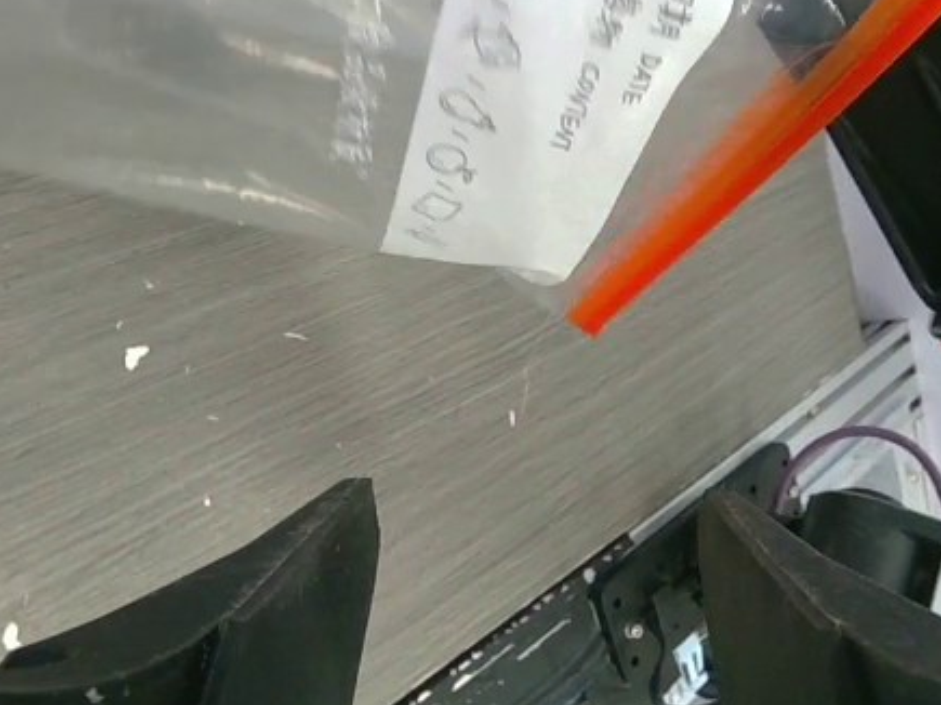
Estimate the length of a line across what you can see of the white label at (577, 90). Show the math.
Physical span ≈ 5.0 cm
Edge pixels: (428, 58), (665, 109)
Apparent span = √((665 - 428)² + (109 - 58)²) = 242 px
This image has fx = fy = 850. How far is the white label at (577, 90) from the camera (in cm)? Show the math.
Distance = focal length · physical span / apparent span = 850 · 5.0 / 242 = 17.6 cm
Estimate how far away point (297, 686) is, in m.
0.10
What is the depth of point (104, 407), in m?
0.31
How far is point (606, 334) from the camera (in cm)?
48.5
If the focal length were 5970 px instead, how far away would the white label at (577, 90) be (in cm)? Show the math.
Distance = focal length · physical span / apparent span = 5970 · 5.0 / 242 = 123.3 cm
